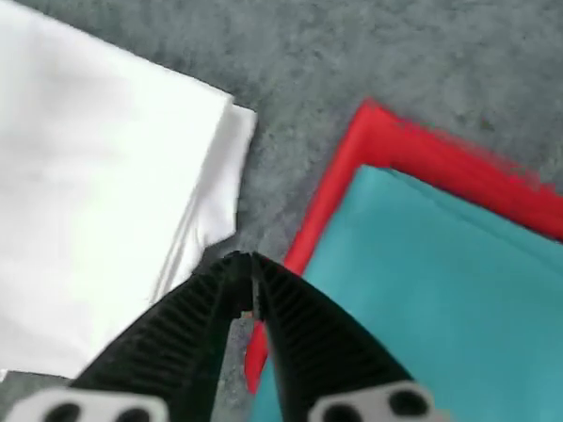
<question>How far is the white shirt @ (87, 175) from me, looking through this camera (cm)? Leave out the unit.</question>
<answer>19</answer>
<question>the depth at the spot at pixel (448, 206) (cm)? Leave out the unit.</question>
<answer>19</answer>
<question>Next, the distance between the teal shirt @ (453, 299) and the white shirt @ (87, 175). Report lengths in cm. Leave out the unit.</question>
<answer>17</answer>
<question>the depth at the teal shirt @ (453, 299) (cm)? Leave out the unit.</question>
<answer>19</answer>
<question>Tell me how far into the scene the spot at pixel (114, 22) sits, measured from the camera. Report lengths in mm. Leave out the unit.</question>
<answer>174</answer>
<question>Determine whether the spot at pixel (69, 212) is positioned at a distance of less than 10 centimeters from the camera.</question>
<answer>no</answer>
